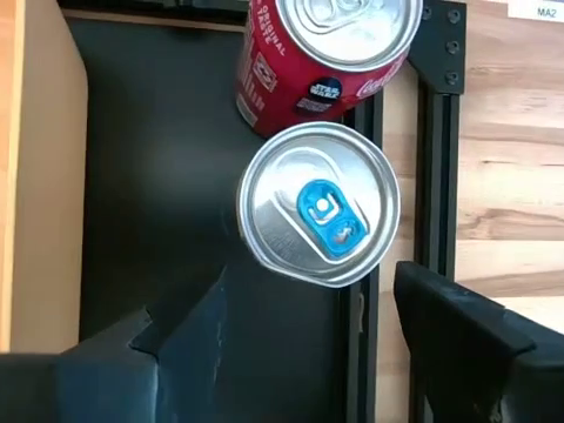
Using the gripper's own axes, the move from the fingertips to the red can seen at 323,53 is 0.006 metres right, 0.062 metres up and 0.045 metres forward.
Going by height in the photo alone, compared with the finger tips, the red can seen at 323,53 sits higher.
